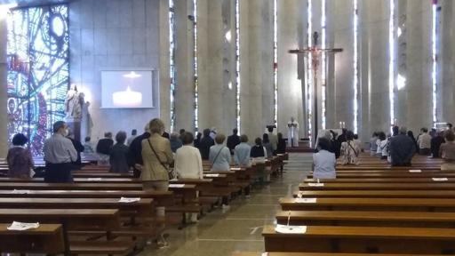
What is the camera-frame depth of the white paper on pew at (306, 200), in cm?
482.2
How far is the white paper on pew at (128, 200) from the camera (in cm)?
518.6
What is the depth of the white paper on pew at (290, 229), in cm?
356.4
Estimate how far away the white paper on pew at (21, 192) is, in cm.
598.8
